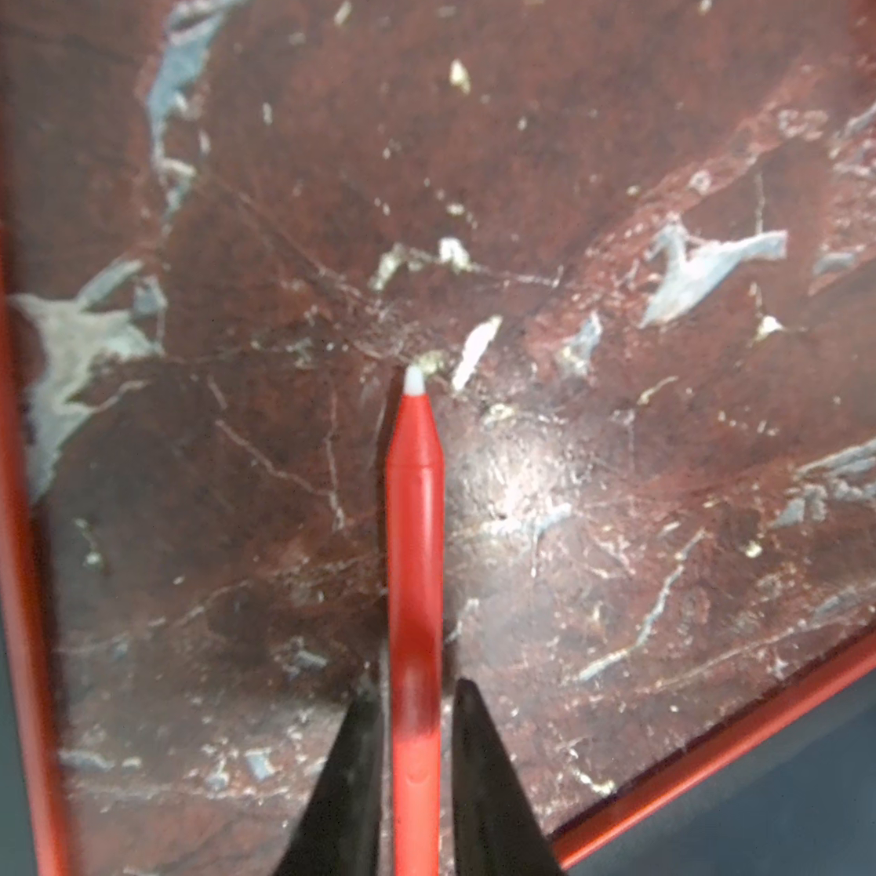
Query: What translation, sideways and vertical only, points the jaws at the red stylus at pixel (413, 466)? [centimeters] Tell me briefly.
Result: About 0.0 cm left and 4.4 cm up.
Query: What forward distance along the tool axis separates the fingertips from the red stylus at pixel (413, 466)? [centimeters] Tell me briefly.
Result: The red stylus at pixel (413, 466): 0.5 cm.
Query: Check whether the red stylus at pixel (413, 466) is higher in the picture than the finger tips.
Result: Yes.
